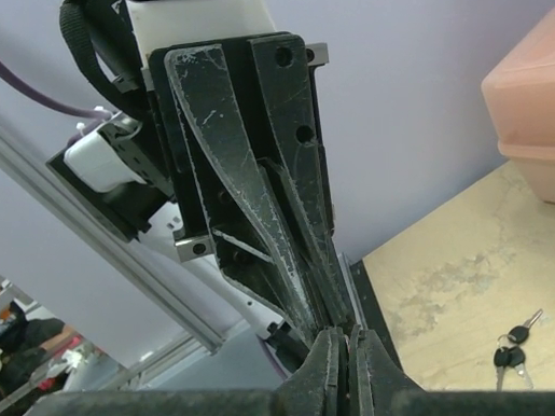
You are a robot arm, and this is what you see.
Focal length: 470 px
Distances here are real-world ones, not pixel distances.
[INFO] Distance (the spot at (304, 309), the spot at (158, 43)): 4.9 inches
[INFO] Distance (the spot at (316, 300), the spot at (61, 200)): 28.3 inches
[INFO] Distance (the spot at (373, 247), the spot at (280, 56)): 28.2 inches
[INFO] more remote of the spot at (373, 247) and the spot at (158, 43): the spot at (373, 247)
[INFO] nearer to lens (the spot at (316, 300) / the spot at (280, 56)): the spot at (316, 300)
[INFO] the spot at (304, 309) distance from lens: 6.3 inches
[INFO] the spot at (453, 33) observed depth: 28.3 inches
